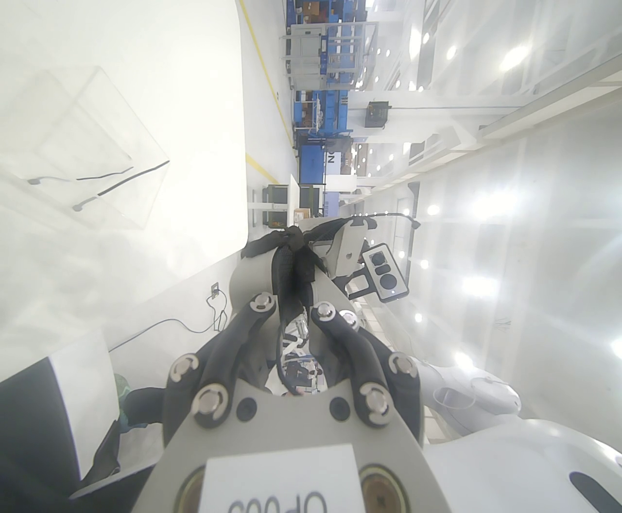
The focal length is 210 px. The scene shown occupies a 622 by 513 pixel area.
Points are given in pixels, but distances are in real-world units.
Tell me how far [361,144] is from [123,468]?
7116 mm

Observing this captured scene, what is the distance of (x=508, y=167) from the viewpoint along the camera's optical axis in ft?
13.076

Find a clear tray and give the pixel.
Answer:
(73,122)

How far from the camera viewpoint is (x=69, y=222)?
184 millimetres

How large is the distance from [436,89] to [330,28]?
2.637 metres

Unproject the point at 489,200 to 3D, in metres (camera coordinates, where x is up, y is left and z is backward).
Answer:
(1.068, -3.726, -4.255)

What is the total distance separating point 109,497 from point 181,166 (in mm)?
599

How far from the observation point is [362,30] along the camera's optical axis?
13.828 feet

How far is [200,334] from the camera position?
1.634m

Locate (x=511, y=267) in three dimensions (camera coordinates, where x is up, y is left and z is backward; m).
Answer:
(-0.229, -3.718, -3.790)

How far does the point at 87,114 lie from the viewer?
0.640 feet

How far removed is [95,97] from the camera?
7.93 inches

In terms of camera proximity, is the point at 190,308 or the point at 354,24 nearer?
the point at 190,308

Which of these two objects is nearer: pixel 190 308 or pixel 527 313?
pixel 190 308

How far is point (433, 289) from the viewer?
529.1cm

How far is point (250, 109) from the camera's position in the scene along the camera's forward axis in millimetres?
2537

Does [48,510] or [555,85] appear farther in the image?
[555,85]

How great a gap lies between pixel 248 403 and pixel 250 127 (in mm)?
3027
